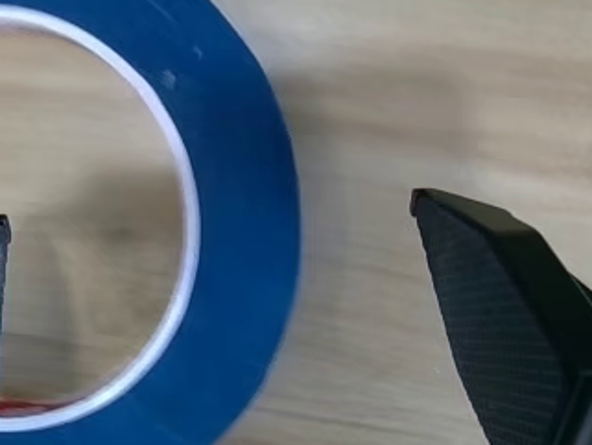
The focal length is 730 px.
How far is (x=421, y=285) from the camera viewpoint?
0.513ft

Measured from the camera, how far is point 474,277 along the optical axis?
0.378 ft

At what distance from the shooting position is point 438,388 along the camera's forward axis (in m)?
0.157

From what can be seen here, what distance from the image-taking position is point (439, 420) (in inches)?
6.19

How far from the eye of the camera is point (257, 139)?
14.7 centimetres

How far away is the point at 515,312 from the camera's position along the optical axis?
0.333 ft

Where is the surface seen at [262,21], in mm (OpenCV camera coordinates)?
(-7, -42, 151)

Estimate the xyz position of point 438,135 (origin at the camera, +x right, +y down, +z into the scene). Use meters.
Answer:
(0.029, -0.018, 0.156)

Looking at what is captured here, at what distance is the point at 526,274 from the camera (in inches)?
4.08

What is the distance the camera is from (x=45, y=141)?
0.485 feet

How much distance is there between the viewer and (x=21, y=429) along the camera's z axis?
0.145m

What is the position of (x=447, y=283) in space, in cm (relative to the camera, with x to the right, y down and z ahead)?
(2.5, 1.0, 12.7)
